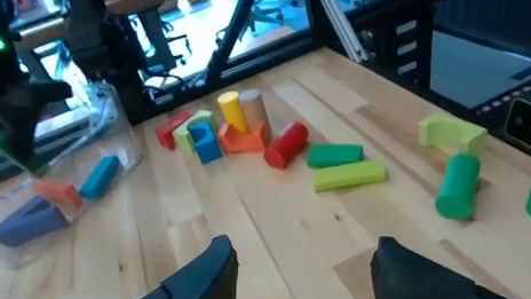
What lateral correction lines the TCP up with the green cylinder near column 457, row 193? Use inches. 6.0 inches to the right.
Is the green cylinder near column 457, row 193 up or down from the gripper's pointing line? Shift down.
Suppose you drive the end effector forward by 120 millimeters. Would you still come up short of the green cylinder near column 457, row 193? yes
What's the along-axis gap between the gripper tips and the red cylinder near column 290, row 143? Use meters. 0.344 meters or so.
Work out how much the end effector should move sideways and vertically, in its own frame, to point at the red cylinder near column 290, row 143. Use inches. Move the gripper 0.5 inches to the right and 1.7 inches down.
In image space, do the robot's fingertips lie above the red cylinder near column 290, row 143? No.
